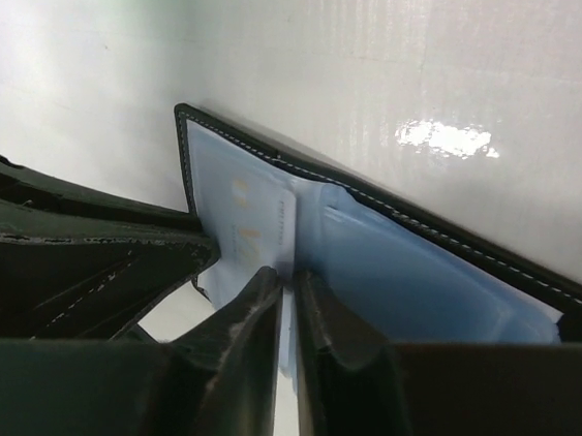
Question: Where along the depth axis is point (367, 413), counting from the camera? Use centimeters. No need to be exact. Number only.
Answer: 3

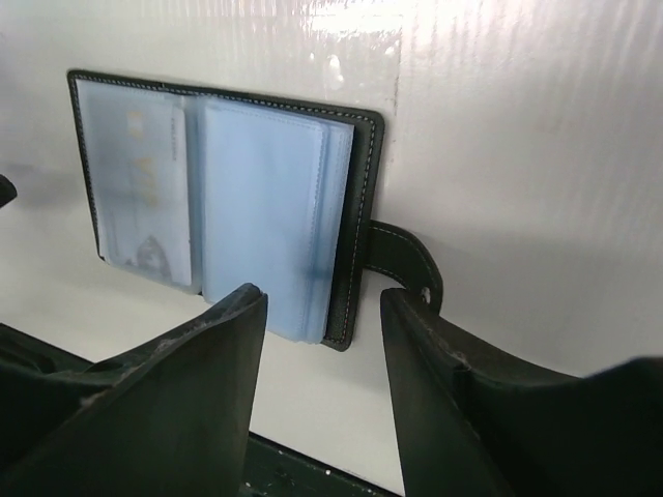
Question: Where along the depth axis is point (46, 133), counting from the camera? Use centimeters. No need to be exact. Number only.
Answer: 21

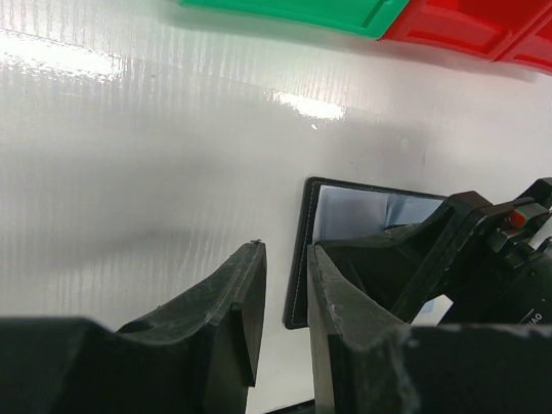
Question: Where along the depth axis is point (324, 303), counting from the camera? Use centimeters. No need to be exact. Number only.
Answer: 9

